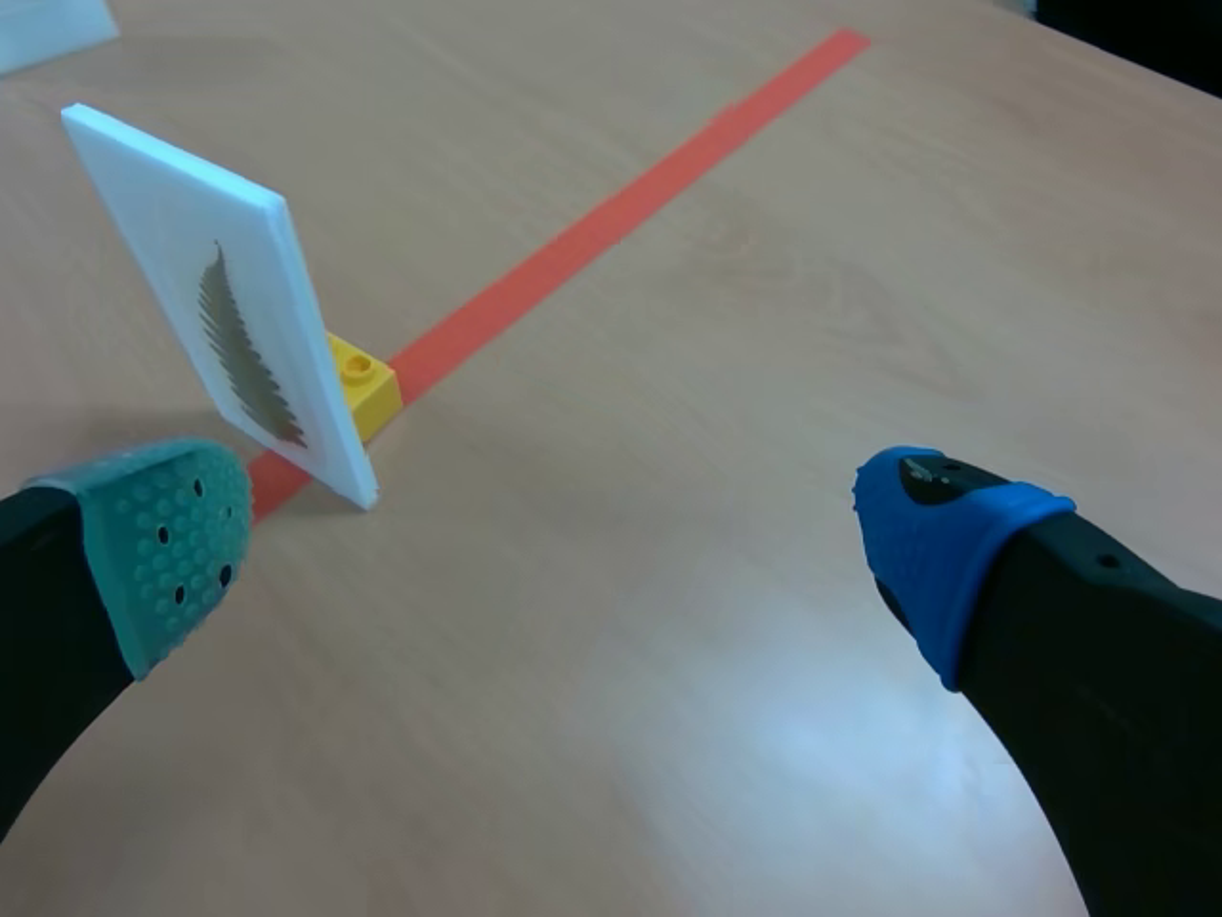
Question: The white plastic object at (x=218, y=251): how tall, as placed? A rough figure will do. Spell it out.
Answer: Four inches.

